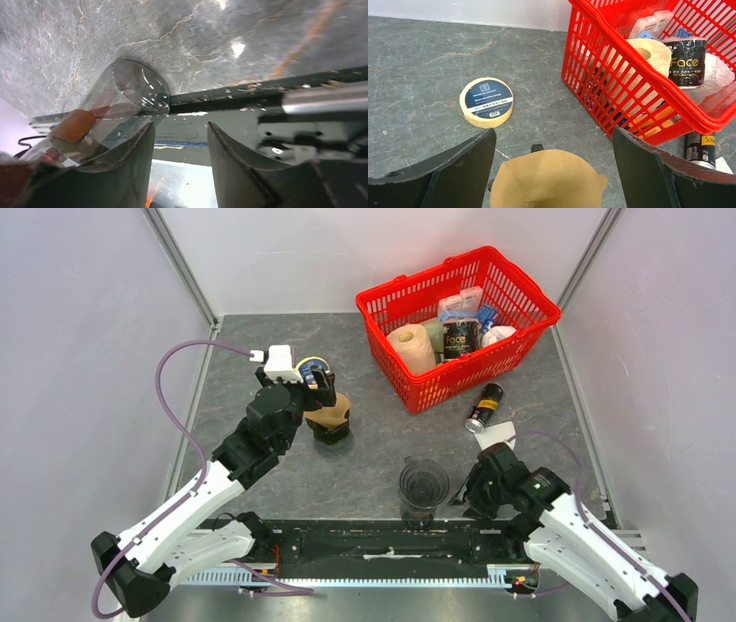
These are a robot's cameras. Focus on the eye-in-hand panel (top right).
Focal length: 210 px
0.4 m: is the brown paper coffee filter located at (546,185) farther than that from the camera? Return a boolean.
false
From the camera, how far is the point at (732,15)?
Estimated at 0.519 m.
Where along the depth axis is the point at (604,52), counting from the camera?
That's 0.378 m.
